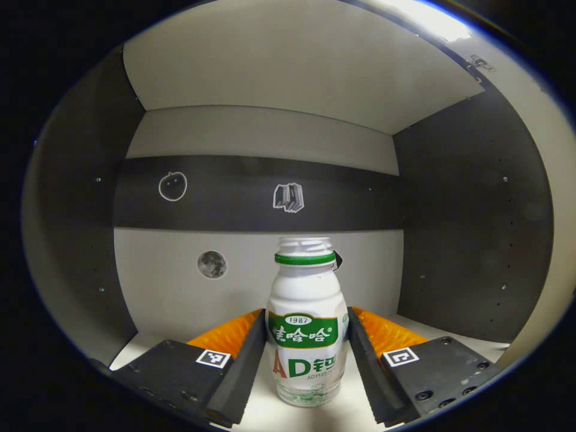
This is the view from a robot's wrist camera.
Query: Find a small apple drawing and give the pixel.
Result: (173, 186)
Query: Can you see the round moon sticker?
Result: Yes
Query: Locate a bottle and estimate the distance from the camera (mm).
Result: (305, 327), 97mm
Query: Is the breadth of the small book drawing smaller than 31mm?
Result: No
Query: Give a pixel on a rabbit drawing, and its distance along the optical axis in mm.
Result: I don't see a rabbit drawing.
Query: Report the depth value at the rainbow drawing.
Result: I can't tell, because I don't see any rainbow drawing.
